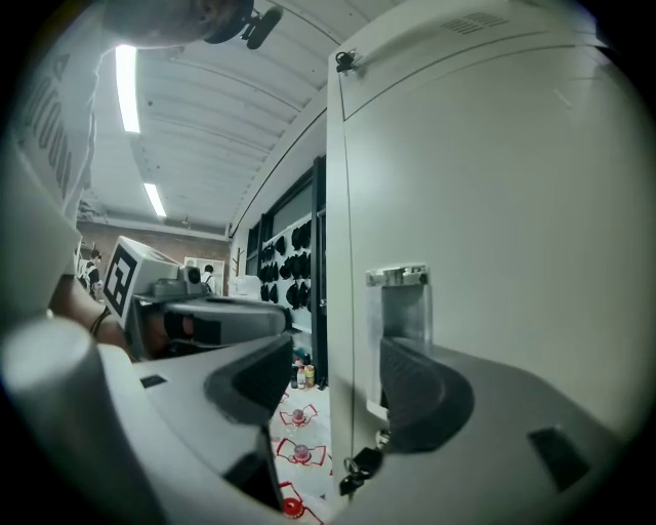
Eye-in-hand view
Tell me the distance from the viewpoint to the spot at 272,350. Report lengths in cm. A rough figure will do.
7
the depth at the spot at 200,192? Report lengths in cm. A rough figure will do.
219
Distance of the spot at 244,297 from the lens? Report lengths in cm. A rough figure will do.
125
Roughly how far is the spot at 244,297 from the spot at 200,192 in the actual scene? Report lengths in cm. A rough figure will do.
250
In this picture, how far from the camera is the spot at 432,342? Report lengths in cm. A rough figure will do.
7
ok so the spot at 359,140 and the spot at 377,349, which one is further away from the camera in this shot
spot at 359,140
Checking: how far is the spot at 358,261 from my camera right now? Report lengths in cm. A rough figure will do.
12
